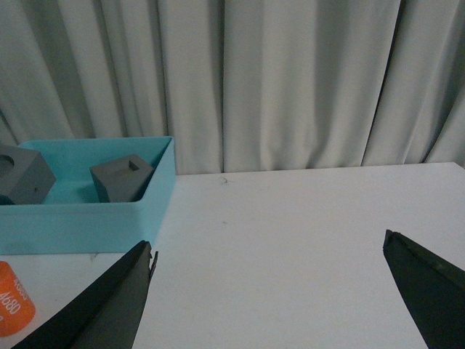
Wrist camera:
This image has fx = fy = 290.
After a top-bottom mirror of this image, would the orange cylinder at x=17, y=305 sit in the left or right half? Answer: left
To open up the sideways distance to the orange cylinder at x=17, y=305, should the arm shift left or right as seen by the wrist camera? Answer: right
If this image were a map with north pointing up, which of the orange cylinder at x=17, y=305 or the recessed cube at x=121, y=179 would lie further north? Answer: the recessed cube
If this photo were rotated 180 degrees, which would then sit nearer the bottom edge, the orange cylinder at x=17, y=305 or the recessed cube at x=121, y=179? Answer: the recessed cube
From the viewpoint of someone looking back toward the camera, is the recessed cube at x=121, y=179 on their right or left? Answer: right
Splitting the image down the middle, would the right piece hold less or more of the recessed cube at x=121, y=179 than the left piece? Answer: less
